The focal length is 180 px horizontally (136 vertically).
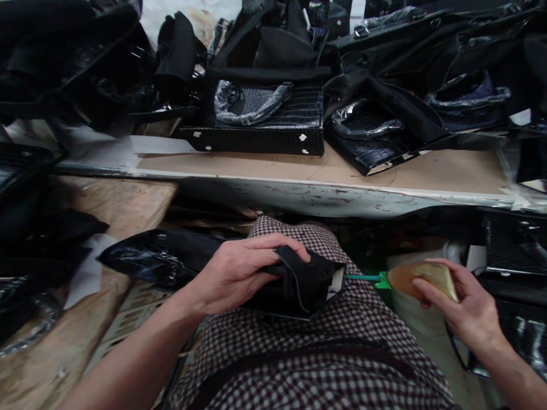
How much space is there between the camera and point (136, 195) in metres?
0.428

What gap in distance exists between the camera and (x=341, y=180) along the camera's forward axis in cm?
31.1

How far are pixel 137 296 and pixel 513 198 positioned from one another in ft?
2.425

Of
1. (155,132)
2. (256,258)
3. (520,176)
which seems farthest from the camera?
(155,132)

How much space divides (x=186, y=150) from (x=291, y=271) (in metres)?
0.366

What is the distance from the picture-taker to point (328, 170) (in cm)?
32.6

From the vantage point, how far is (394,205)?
0.335 m

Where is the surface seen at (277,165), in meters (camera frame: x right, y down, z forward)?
(0.010, -0.106, 0.362)

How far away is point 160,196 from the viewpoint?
41.3 cm

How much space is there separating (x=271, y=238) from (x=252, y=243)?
0.77 inches

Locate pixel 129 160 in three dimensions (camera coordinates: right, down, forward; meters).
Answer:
(-0.293, -0.124, 0.437)

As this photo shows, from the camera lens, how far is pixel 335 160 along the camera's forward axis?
1.093ft

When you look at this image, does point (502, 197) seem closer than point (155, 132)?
Yes

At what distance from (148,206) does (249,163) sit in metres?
0.227

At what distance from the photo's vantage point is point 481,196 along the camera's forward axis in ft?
0.783

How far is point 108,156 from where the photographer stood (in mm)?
460

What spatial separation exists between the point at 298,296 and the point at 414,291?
176 mm

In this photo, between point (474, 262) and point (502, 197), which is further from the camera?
point (474, 262)

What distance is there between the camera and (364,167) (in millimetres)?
278

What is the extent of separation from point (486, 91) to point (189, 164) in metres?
0.641

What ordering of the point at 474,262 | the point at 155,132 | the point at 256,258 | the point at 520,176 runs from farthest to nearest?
the point at 155,132, the point at 474,262, the point at 520,176, the point at 256,258

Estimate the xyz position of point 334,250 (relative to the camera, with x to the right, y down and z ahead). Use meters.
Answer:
(0.143, 0.141, 0.396)
